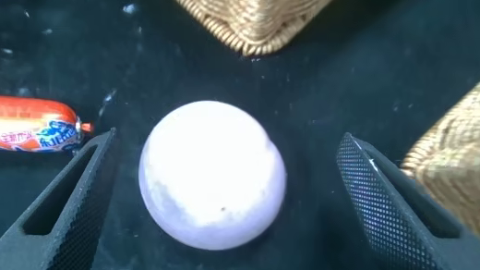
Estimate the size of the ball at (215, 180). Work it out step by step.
True size ~ 6.6 cm
Edges: (158, 123), (264, 230)
Apparent size = sqrt((264 - 158)**2 + (230 - 123)**2) = 151 px
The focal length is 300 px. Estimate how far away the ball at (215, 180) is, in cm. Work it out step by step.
Distance from the camera = focal length * true size / apparent size = 300 * 6.6 / 151 = 13.1 cm
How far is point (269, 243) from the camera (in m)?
0.160
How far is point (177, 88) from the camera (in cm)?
17.4
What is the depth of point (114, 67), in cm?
17.8
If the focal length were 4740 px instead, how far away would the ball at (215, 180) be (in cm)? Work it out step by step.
Distance from the camera = focal length * true size / apparent size = 4740 * 6.6 / 151 = 207.2 cm
